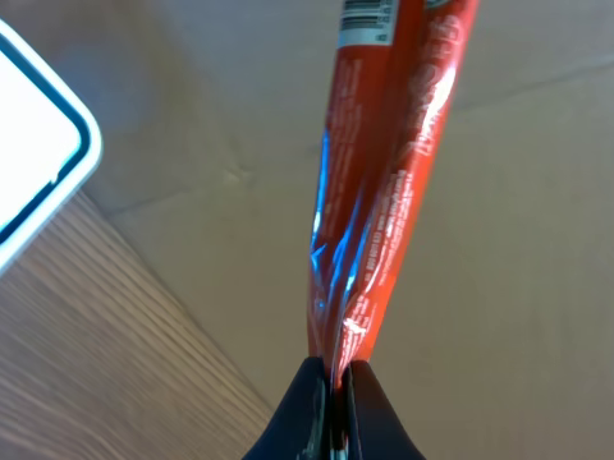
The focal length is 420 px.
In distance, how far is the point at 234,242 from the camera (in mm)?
355

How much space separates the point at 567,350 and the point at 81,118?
431mm

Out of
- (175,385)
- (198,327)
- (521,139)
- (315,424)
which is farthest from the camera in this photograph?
(198,327)

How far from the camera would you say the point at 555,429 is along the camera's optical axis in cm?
45.9

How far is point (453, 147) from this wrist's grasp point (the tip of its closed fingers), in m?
0.218

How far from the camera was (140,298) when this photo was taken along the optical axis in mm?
337

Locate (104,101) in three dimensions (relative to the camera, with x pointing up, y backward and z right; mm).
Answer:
(87, -292, -137)

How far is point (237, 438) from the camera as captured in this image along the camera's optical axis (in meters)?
0.401

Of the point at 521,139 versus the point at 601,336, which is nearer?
the point at 521,139

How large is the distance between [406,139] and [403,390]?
424 mm

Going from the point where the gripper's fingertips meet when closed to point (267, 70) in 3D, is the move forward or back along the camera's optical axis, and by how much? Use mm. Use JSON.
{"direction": "forward", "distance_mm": 166}

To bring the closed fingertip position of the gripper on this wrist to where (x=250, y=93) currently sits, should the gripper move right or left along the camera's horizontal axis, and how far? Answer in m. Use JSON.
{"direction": "left", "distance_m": 0.044}

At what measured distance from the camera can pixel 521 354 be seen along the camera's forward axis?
38.8cm

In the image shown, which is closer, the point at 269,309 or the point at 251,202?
the point at 251,202

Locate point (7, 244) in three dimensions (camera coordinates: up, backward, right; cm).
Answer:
(-0.6, -19.0, -12.9)

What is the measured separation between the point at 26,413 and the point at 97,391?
46 mm

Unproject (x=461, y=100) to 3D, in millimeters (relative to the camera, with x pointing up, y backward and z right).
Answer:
(81, -251, 96)

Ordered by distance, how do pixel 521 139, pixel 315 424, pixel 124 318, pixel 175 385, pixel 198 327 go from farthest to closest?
1. pixel 198 327
2. pixel 175 385
3. pixel 124 318
4. pixel 521 139
5. pixel 315 424

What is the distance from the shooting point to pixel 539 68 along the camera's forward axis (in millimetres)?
231

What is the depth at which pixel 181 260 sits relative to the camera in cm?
37.6

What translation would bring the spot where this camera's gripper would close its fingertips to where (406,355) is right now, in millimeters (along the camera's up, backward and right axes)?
(-94, -321, 94)

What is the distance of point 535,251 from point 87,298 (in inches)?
13.01

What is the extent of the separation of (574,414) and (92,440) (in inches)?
18.42

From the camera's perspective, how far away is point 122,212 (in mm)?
348

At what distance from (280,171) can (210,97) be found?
6.9 cm

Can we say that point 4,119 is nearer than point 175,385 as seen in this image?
Yes

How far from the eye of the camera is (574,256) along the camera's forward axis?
0.308 metres
